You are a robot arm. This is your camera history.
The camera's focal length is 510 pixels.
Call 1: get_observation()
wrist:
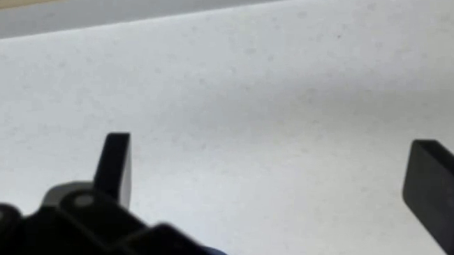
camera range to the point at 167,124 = 0.33 m.
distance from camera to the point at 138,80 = 0.31 m.
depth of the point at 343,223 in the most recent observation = 0.37 m.
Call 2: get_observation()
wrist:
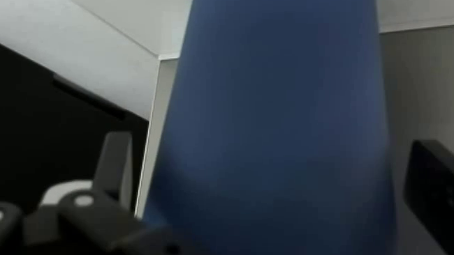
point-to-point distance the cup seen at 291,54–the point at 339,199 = 0.04 m.
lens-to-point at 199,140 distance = 0.14 m.
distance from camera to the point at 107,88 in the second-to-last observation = 0.31 m.
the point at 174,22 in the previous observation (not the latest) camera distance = 0.28 m.
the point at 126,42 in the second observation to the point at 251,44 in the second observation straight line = 0.20 m.
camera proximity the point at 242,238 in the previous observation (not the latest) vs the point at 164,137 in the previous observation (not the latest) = The point at 164,137 in the previous observation (not the latest).
